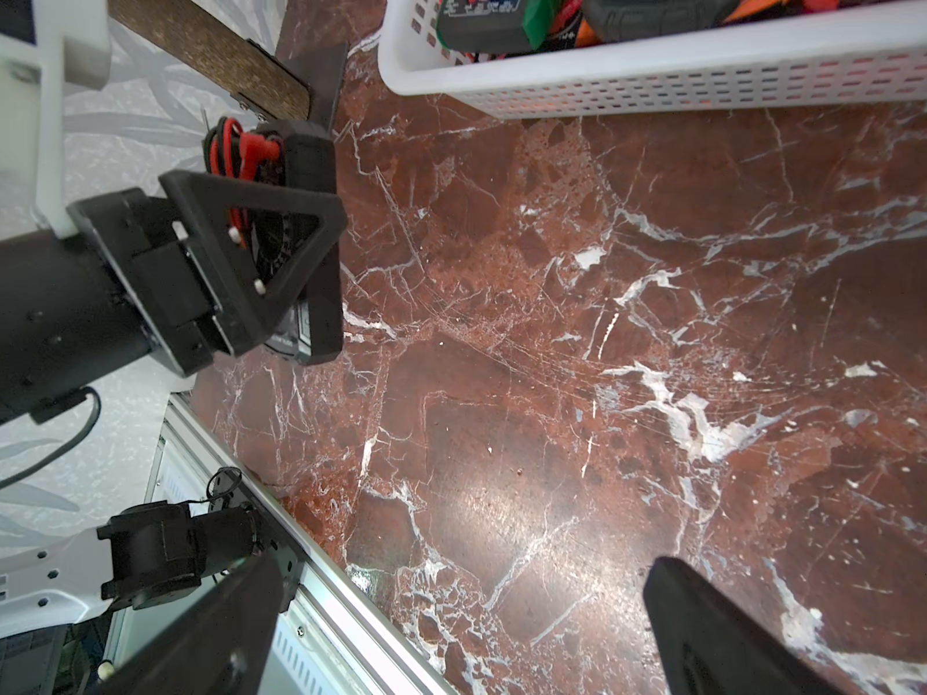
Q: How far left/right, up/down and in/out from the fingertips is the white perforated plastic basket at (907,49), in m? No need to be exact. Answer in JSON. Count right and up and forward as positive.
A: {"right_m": 0.15, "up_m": 0.11, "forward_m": 0.10}
